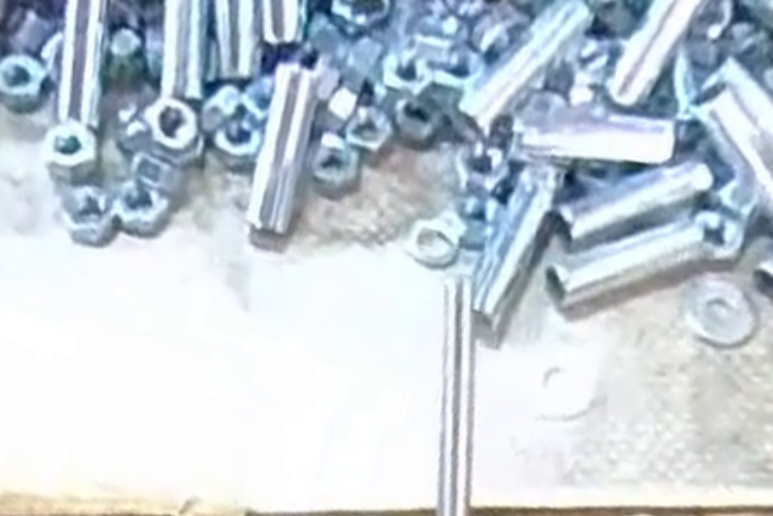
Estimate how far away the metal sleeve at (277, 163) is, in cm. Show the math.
Edges: (299, 64), (265, 239)
Actual span ≈ 4.6 cm
Apparent span = √((299 - 265)² + (239 - 64)²) = 178 px
Focal length ≈ 1300 px
Distance from the camera = focal length · actual span / apparent span = 1300 · 4.6 / 178 = 33.6 cm
